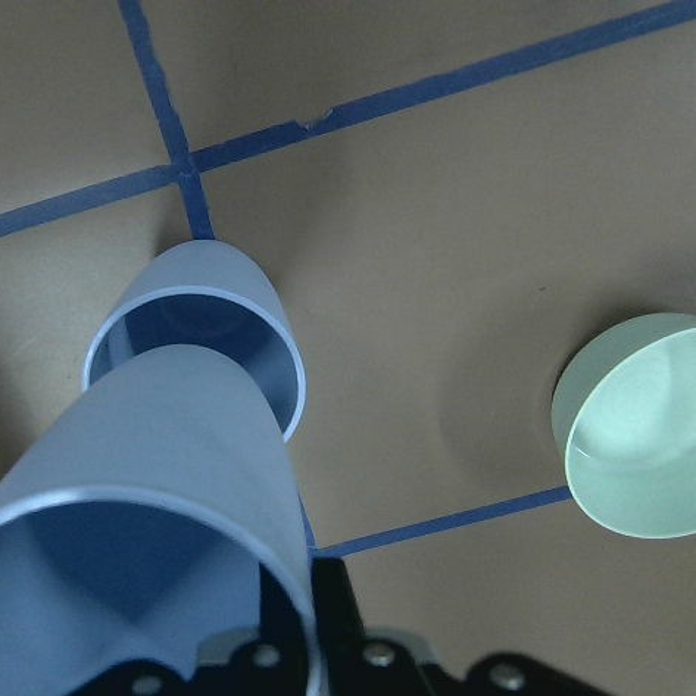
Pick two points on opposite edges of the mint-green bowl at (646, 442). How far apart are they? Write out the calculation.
Physical size: about 11.2 cm
Edge pixels: (634, 318), (634, 536)
Size in the image = 536 - 318 = 218 px
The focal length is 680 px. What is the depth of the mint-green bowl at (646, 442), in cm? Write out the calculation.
Distance from the camera = focal length * physical size / size in the image = 680 * 11.2 / 218 = 34.9 cm
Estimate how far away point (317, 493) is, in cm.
38.6
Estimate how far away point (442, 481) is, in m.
0.385
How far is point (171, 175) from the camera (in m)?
0.310
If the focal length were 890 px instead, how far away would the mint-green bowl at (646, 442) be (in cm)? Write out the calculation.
Distance from the camera = focal length * physical size / size in the image = 890 * 11.2 / 218 = 45.7 cm
